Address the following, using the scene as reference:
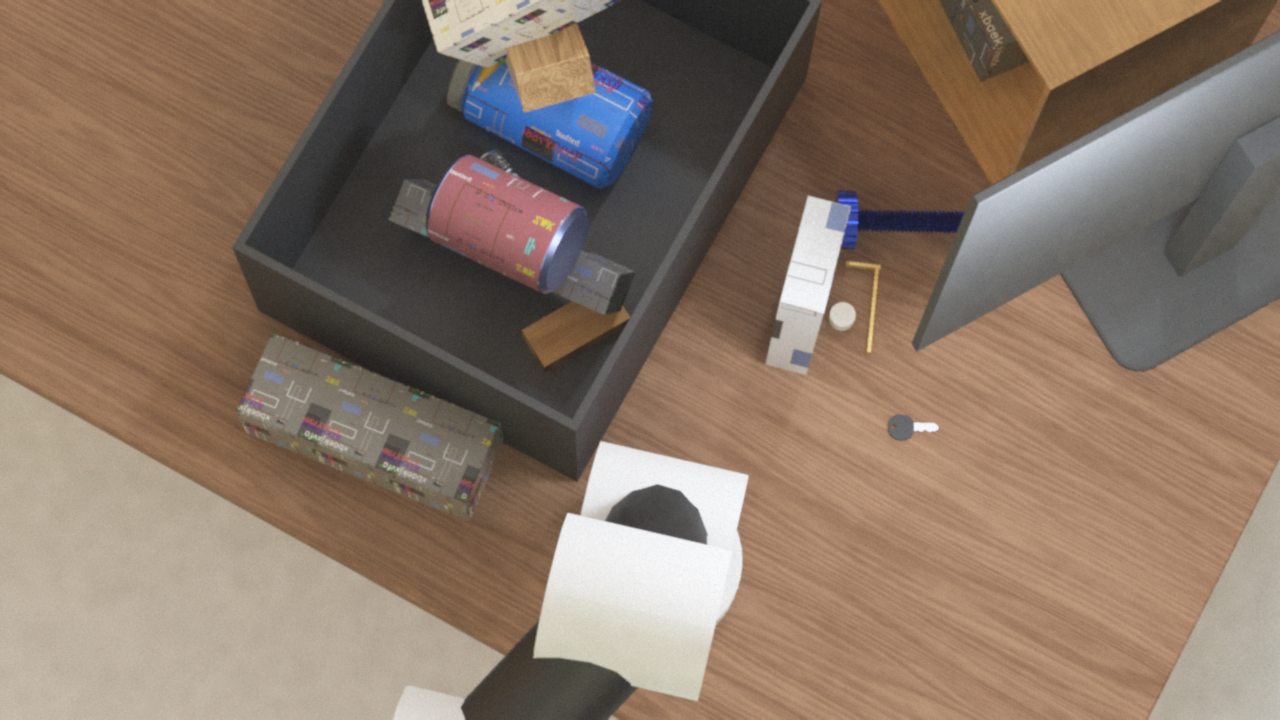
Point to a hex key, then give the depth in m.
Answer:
(873, 298), 2.255 m

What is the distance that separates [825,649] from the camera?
218.1 cm

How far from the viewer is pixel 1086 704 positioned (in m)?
2.172

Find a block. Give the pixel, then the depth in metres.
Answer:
(570, 333), 2.226 metres

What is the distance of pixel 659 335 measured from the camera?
224.2 cm

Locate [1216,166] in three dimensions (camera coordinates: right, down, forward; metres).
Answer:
(0.435, -0.146, 2.062)

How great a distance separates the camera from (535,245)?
210.3 centimetres

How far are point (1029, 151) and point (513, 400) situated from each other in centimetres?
46.4

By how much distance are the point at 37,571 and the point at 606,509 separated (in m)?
1.050

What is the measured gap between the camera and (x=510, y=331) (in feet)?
7.363

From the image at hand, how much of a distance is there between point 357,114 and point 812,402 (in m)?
0.438

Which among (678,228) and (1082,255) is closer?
(1082,255)

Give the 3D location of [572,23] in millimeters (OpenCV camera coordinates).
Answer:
(-53, -264, 2145)

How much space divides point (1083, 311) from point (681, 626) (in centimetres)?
61.9

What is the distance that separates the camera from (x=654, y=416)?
7.316 ft

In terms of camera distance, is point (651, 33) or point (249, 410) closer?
point (249, 410)

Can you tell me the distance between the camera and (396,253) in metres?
2.261

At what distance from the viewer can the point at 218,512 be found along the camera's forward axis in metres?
2.867

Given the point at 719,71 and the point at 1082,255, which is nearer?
the point at 1082,255
